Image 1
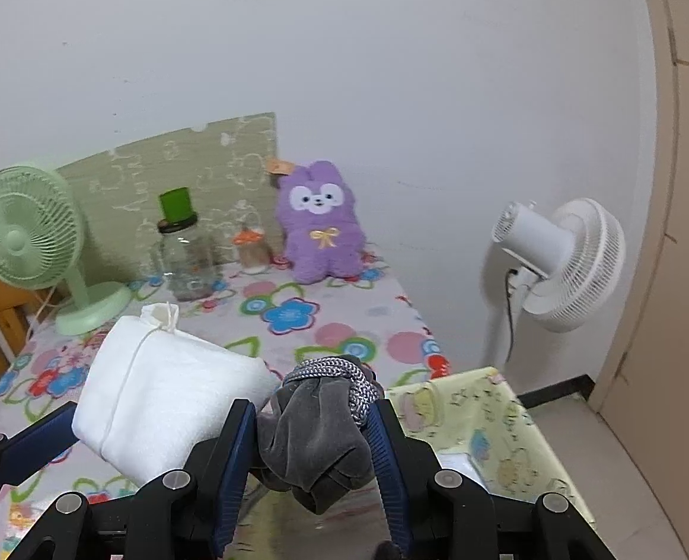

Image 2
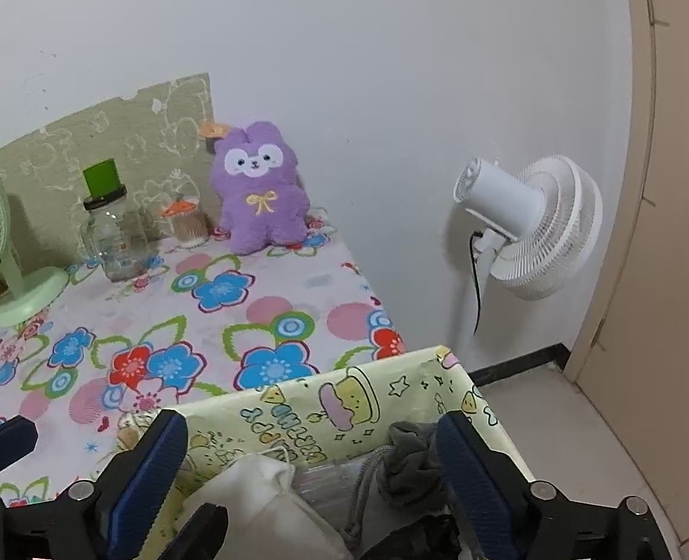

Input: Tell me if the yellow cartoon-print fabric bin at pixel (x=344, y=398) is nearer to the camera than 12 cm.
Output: No
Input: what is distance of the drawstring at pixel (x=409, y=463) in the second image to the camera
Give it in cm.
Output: About 17.7 cm.
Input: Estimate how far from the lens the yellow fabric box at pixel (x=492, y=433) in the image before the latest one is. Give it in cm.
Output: 24.7 cm from the camera.
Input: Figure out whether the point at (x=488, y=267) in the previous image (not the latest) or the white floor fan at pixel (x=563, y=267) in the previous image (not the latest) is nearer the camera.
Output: The nearer one is the white floor fan at pixel (x=563, y=267) in the previous image (not the latest).
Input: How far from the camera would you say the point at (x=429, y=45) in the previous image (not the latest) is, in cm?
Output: It's about 60.7 cm away.
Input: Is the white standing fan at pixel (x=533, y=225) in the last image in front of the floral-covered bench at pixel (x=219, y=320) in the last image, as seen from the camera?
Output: No
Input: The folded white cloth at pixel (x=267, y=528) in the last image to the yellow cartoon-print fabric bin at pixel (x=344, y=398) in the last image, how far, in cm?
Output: Just about 8.6 cm.
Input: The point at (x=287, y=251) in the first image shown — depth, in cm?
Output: It's 62.3 cm away.
